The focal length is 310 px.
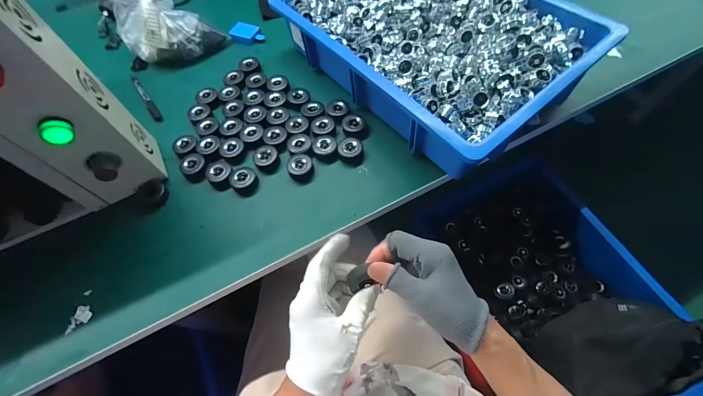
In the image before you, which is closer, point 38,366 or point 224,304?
point 38,366

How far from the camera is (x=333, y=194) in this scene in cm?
44.9

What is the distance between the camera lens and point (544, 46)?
0.409 m

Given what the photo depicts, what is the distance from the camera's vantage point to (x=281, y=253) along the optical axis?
16.16 inches

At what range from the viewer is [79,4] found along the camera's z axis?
714mm

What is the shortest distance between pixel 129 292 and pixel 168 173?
173 millimetres

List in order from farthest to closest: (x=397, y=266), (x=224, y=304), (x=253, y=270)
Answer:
(x=224, y=304) → (x=253, y=270) → (x=397, y=266)

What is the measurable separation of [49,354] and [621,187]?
175.3cm

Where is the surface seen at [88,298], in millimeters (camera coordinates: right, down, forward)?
(-328, 125, 391)

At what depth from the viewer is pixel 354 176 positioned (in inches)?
18.00

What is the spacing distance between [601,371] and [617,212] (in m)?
1.173

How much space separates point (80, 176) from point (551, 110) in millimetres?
660

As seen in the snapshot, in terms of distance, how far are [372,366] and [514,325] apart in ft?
0.984

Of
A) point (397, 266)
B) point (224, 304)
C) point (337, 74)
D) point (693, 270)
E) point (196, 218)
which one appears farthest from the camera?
point (693, 270)

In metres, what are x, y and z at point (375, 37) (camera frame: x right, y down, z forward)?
(0.037, -0.246, 0.481)

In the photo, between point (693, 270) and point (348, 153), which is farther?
point (693, 270)

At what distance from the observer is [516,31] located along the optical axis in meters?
0.416

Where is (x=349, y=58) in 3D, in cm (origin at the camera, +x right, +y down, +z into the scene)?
(-0.3, -19.9, 44.8)

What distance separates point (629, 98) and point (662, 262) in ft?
2.166

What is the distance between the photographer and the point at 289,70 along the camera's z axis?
1.910ft

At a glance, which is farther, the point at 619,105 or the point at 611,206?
the point at 611,206

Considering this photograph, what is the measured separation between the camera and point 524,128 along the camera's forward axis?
0.479 meters

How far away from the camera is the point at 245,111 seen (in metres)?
0.511
